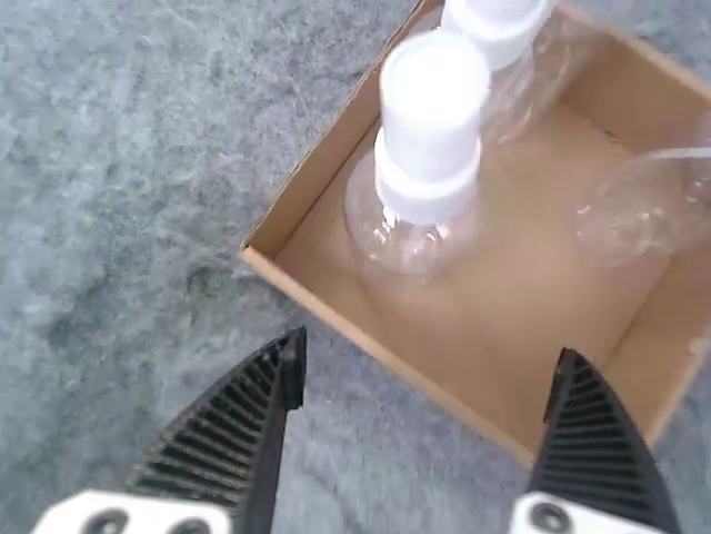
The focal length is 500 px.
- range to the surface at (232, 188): 23.3 cm
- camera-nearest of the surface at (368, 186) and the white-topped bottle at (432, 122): the white-topped bottle at (432, 122)
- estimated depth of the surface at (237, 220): 23.1 cm
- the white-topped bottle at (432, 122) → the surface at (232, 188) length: 16.9 cm
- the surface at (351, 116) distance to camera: 20.1 cm
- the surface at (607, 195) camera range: 22.5 cm
